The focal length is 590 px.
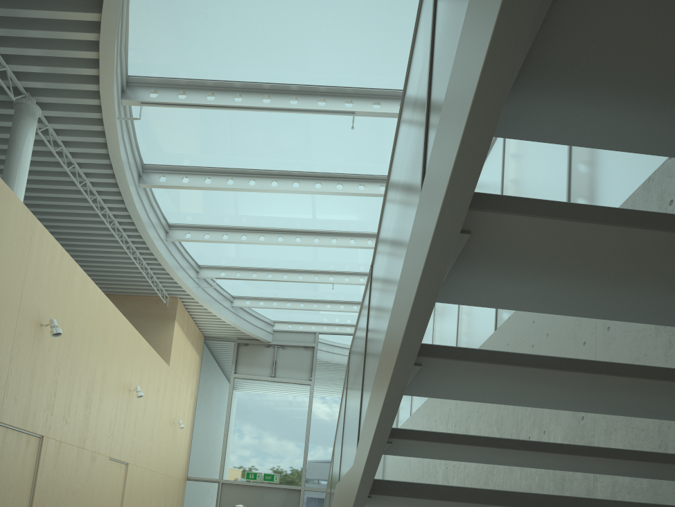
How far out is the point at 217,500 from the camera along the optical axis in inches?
512

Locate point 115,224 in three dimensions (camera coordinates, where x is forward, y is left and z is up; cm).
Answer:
(903, 321, 38)

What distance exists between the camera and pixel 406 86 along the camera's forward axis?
232 cm

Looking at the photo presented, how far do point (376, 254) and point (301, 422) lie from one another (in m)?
11.9

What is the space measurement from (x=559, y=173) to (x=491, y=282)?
158 inches

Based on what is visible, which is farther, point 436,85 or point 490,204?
point 436,85

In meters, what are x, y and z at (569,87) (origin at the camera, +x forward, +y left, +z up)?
(1.15, -0.40, 0.27)

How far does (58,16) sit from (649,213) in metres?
5.59

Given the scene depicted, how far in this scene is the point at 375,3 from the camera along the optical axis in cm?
617

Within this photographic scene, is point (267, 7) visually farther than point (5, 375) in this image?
Yes

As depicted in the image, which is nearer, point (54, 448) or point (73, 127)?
point (54, 448)

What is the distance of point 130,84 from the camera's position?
7.14m

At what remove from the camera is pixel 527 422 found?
470cm

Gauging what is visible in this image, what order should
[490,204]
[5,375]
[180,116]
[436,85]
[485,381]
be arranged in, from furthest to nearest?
[180,116]
[5,375]
[485,381]
[436,85]
[490,204]

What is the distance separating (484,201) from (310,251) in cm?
987

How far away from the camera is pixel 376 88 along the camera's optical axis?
718 centimetres

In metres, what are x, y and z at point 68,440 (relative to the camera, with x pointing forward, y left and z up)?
(6.77, 3.25, -2.16)

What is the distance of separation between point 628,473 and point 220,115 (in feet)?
21.0

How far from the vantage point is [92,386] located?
755 cm

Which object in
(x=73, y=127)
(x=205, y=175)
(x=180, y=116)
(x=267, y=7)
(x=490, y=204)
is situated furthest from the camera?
(x=205, y=175)

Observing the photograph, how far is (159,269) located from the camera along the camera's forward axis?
10.8m

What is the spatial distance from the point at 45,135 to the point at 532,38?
23.3 feet

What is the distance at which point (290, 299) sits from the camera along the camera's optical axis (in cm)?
1340
